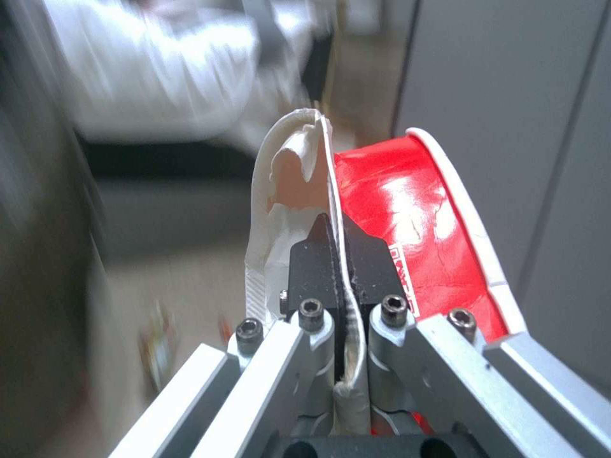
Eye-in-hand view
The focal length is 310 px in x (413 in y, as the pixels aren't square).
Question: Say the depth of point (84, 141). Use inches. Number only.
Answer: 27.0

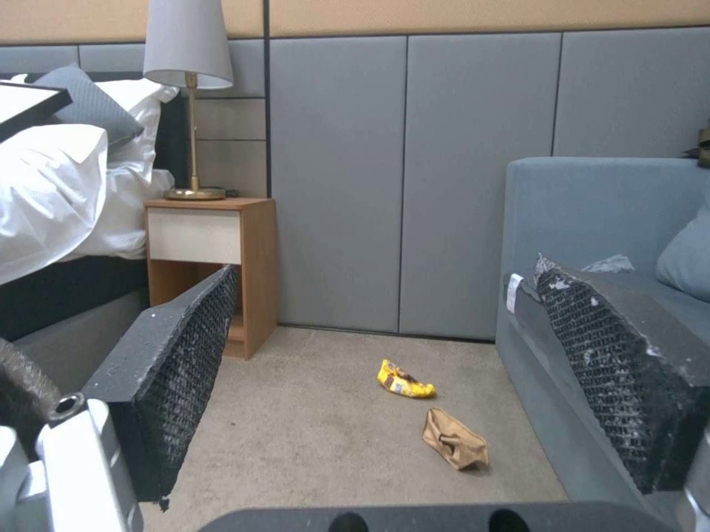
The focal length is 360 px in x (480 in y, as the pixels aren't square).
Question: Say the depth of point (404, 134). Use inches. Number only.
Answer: 49.2

